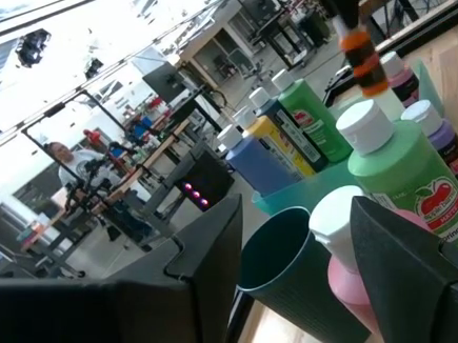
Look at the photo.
Of the pink bottle at (329, 220) and the dark cup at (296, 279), the object with the larger distance to the gripper's fingertips is the dark cup.
Taking the pink bottle at (329, 220) as reference, the yellow-orange bottle at (259, 126) appears on the left side in the photo.
the depth move for the green bottle at (298, 99) to reach the pink bottle at (329, 220), relative to the camera, is closer
The way the yellow-orange bottle at (259, 126) must go, vertically in the frame, to land at the pink bottle at (329, 220) is down.
For the green bottle at (298, 99) versus the pink bottle at (329, 220) in the camera frame, the vertical direction is up.
the depth move for the yellow-orange bottle at (259, 126) to reach the pink bottle at (329, 220), relative to the camera, is closer
